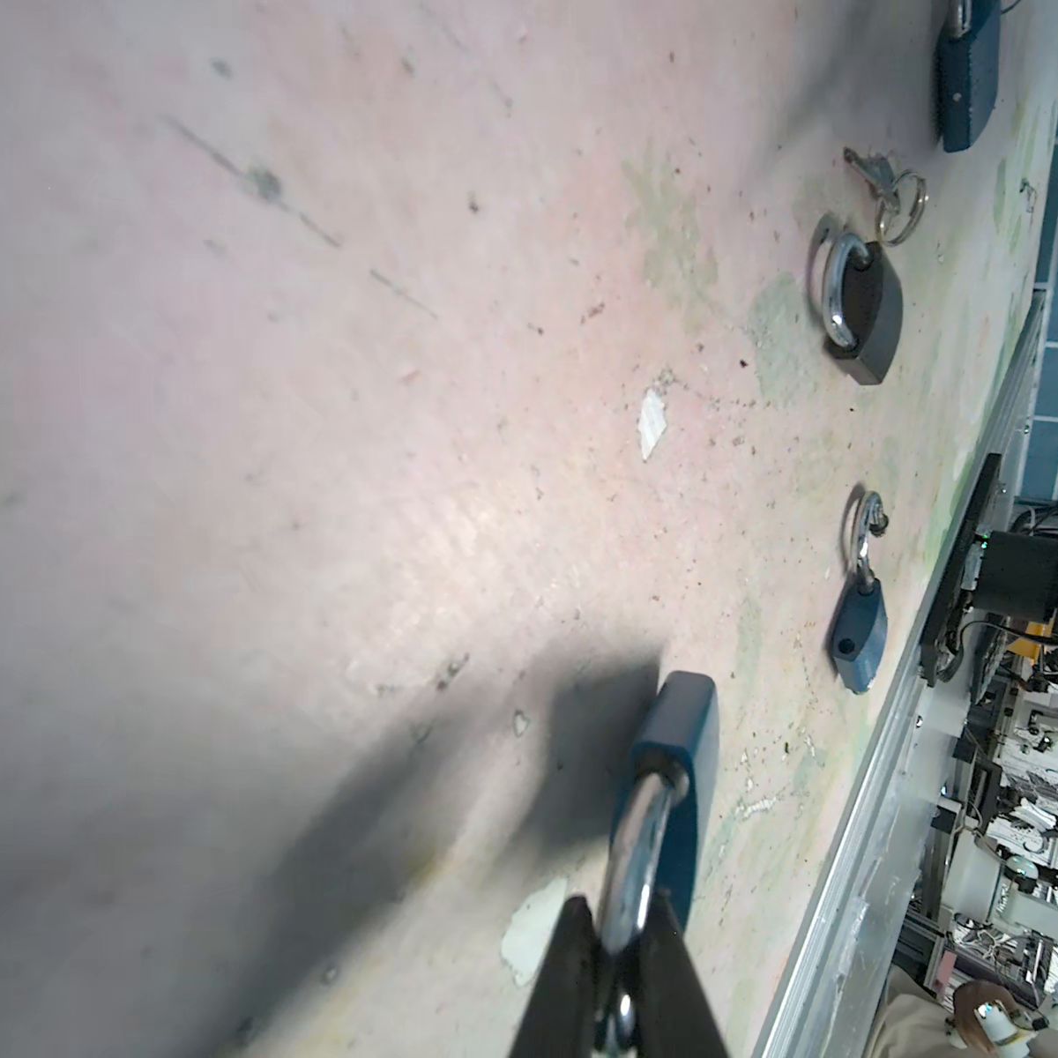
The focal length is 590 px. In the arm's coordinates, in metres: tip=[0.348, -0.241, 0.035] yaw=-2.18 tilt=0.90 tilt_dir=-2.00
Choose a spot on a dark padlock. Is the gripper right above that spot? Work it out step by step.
Dark padlock: pixel (860, 619)
Where the gripper would land: (497, 846)
Gap right in the picture ≈ 0.190 m
Gap up in the picture ≈ -0.017 m, ignoring height (the point only appears above the landing spot because of the viewpoint)
Picture right, in the arm's axes = (cos(yaw), sin(yaw)) = (cos(-2.18), sin(-2.18)) = (-0.572, -0.820)
Picture up, in the arm's axes = (-sin(yaw), cos(yaw)) = (0.820, -0.572)
Move = gap right × picture right + gap up × picture up = 0.190 × (-0.572, -0.820) + (-0.017) × (0.820, -0.572) = (-0.123, -0.146) m
New position = tip + move = (0.348, -0.241) + (-0.123, -0.146) = (0.225, -0.387) m
Length of the move = √((-0.123)² + (-0.146)²) = 0.191 m
Lined up (within 0.02 m)? 0.191 ≥ 0.02, so no
